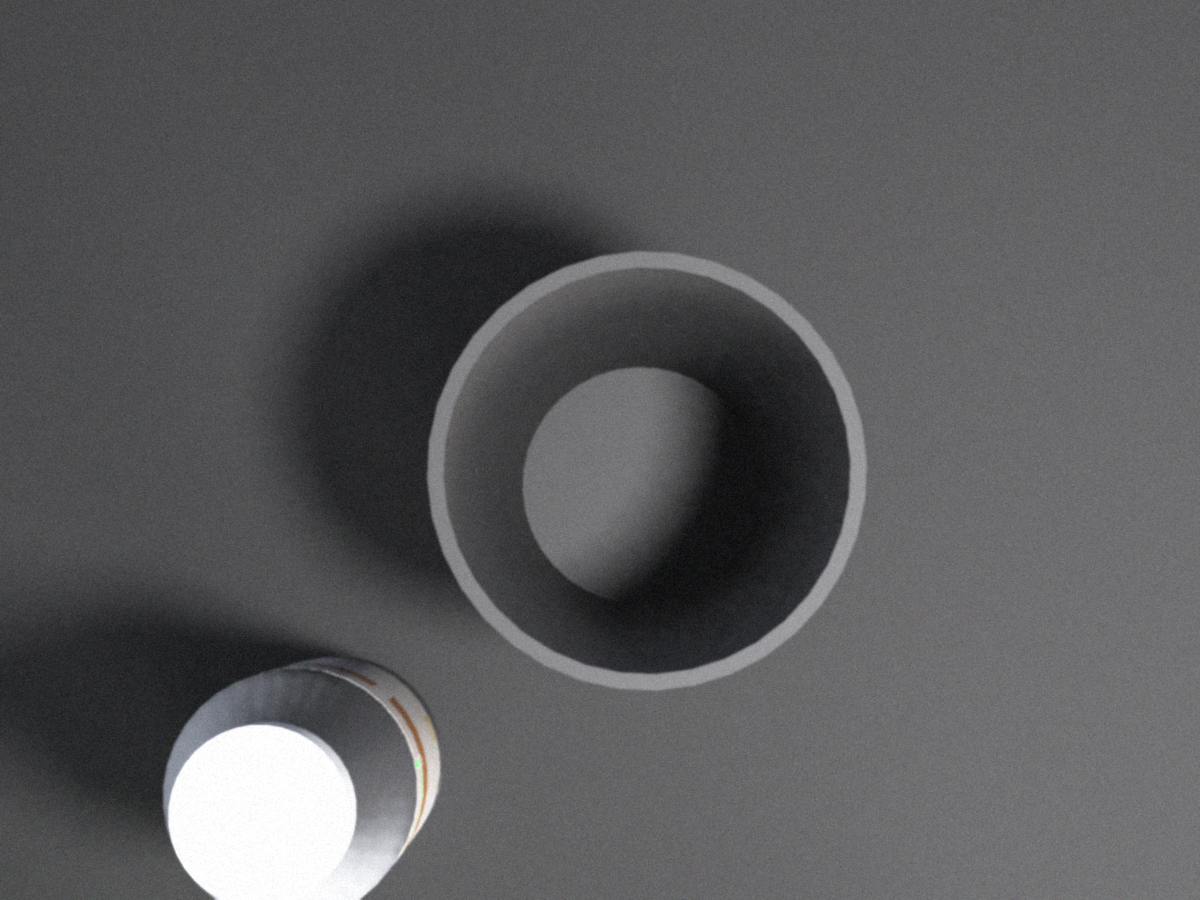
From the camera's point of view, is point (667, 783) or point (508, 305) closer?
point (508, 305)

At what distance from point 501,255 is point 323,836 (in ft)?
0.60

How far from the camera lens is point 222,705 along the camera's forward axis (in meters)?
0.51

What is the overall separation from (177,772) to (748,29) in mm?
217

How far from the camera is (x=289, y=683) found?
0.51 metres

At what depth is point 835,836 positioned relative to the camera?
2.010ft

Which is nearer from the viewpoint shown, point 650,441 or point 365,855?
point 365,855

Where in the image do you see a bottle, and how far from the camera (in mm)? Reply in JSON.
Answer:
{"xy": [303, 781], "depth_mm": 472}

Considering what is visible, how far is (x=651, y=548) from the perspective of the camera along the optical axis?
61.1 cm

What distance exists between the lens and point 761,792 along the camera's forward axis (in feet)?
2.01

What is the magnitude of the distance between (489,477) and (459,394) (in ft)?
0.16

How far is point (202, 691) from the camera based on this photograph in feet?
2.02

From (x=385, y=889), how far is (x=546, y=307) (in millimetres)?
148

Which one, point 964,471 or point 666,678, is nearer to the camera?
point 666,678

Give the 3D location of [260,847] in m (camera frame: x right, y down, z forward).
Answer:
(-0.056, 0.066, 0.472)

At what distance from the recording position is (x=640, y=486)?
0.61 meters

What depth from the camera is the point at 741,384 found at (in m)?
0.59

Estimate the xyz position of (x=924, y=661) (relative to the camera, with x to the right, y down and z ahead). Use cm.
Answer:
(7.0, 4.6, 61.4)
